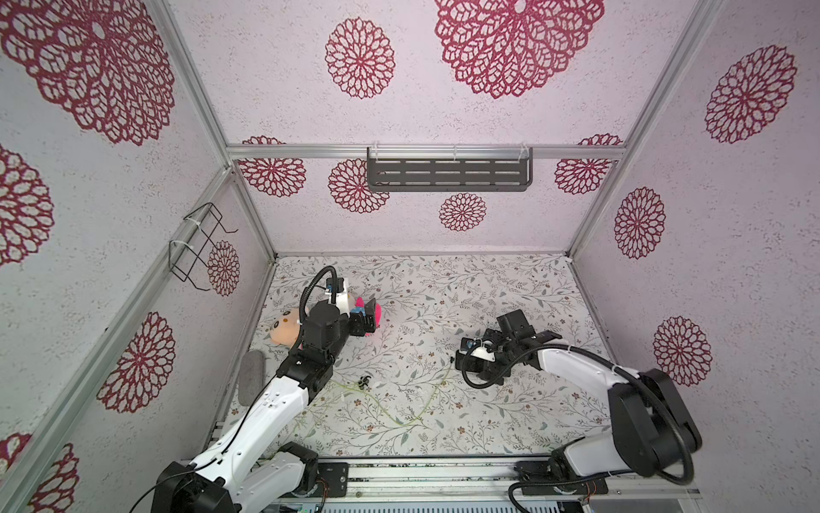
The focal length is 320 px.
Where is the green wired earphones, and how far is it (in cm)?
(364, 383), 89.9 cm
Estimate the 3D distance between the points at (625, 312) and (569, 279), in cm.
21.8
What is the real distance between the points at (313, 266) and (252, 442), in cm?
81.6
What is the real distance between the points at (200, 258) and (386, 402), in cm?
60.5
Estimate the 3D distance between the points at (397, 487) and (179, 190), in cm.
88.4
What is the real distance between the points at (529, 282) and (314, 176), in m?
0.828
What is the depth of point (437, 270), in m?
1.189
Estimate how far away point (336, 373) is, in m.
0.931
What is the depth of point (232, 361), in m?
1.005
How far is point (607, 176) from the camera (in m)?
1.022
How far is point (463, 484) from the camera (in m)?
0.761
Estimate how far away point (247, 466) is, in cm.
45.2
